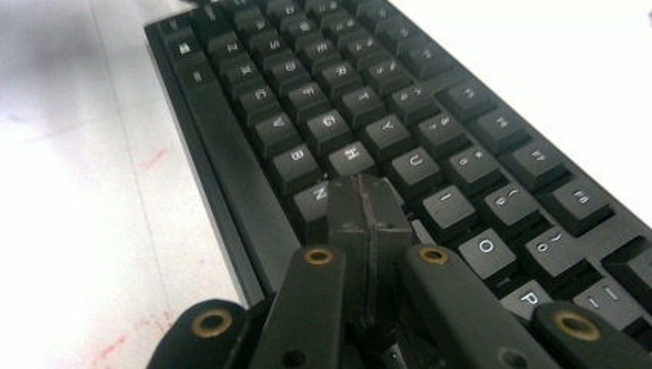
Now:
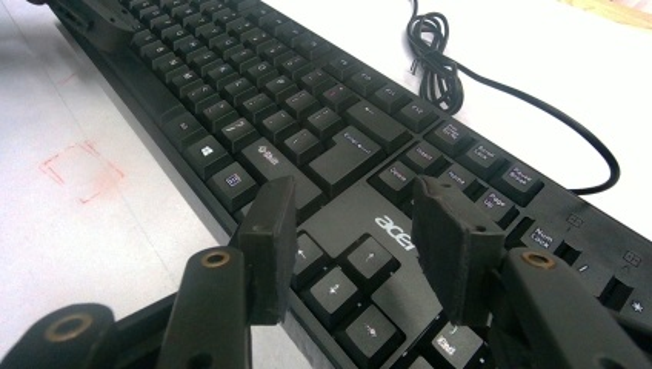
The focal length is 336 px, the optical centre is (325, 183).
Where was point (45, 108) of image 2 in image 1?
[117, 219]
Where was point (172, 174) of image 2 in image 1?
out of view
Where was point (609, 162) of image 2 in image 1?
out of view
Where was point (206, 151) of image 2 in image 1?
out of view
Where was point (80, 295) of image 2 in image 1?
out of view
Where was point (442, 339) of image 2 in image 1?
out of view
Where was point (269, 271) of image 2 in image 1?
on the gripper
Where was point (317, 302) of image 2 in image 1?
out of view
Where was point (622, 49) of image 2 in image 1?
out of view
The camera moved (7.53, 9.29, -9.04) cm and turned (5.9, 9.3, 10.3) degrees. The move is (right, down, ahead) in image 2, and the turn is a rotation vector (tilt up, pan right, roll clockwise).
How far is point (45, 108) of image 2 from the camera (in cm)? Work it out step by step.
In image 1: (117, 219)
Lens distortion: small
Without the rotation = (117, 219) rotated by (-5.9, -9.3, -10.3) degrees = (41, 309)
Disparity in y = 309 - 108 = 201 px
Pixels from centre = 309 - 183 = 126 px
Depth = (focal length * move down - pixels from centre * move ahead) / disparity = (336 * 9.29 - 126 * (-9.04)) / 201 = (3121.44 - (-1139.04)) / 201 = 4260.48 / 201 = 21.2 cm
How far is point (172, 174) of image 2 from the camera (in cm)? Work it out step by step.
In image 1: out of view, so can't triangulate
Depth: about 17.6 cm
